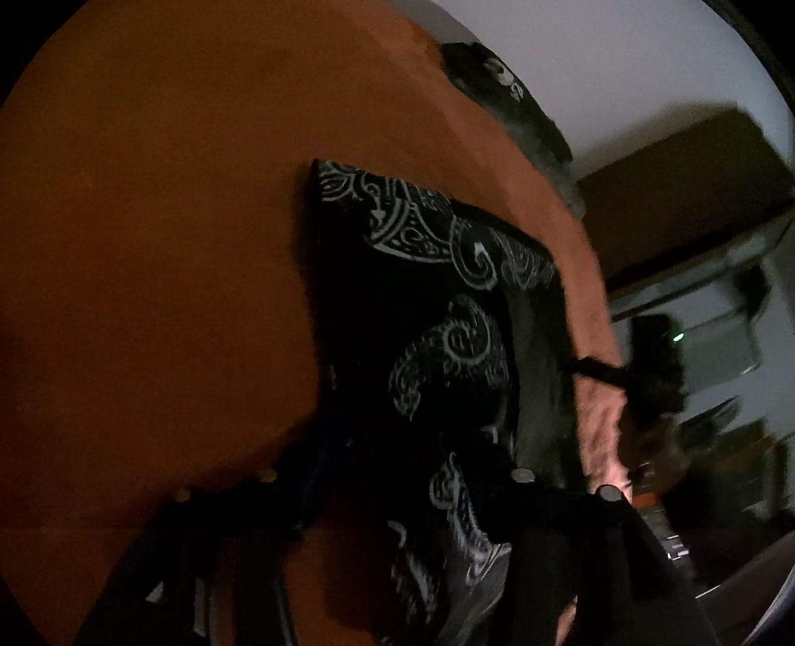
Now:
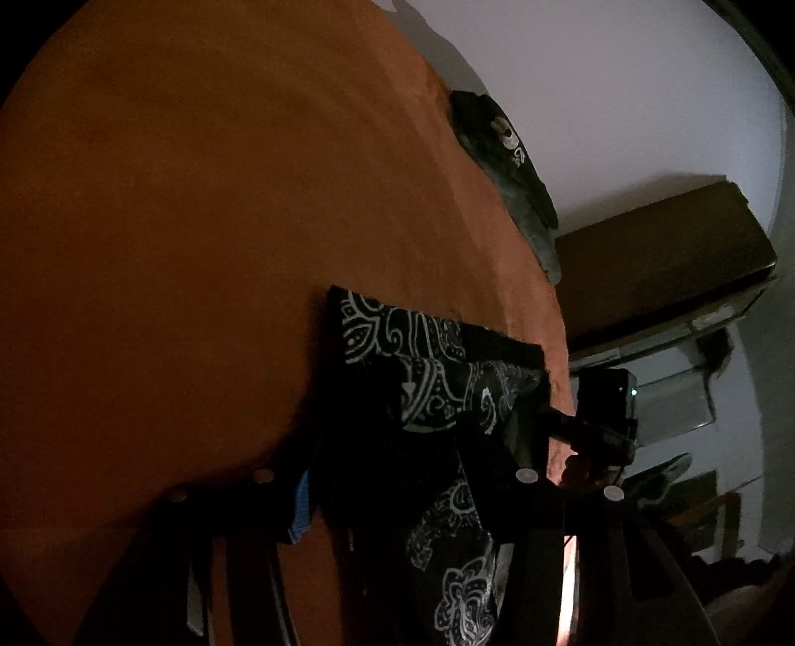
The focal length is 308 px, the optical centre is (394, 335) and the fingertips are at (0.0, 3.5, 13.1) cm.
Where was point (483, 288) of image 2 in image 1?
[488, 196]
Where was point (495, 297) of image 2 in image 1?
[504, 206]
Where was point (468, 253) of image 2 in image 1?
[468, 167]
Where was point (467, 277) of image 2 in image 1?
[467, 183]
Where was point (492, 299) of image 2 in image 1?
[499, 205]
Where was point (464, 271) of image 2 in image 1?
[463, 178]
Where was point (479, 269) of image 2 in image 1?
[482, 181]
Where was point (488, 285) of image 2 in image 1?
[494, 195]
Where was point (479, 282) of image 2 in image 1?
[482, 190]
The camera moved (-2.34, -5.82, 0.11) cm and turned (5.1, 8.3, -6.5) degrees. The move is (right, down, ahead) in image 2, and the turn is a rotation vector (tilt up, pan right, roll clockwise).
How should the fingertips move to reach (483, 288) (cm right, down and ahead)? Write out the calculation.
Same point in image 1: (488, 196)
Lens distortion: too large to triangulate
Depth by eye: about 32.1 cm
Right of the camera: about 9.7 cm
Down from the camera: about -5.0 cm
Offset = (right, down, depth) - fingertips = (9.7, -5.0, 32.1) - (0.0, 3.5, 13.1) = (9.7, -8.5, 19.0) cm
Would the fingertips close on that exact spot? no
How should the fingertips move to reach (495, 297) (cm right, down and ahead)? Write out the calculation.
Same point in image 1: (504, 206)
Lens distortion: too large to triangulate
Depth by eye: about 34.8 cm
Right of the camera: about 12.0 cm
Down from the camera: about -4.5 cm
Offset = (right, down, depth) - fingertips = (12.0, -4.5, 34.8) - (0.0, 3.5, 13.1) = (12.0, -8.0, 21.7) cm
Would the fingertips close on that exact spot? no
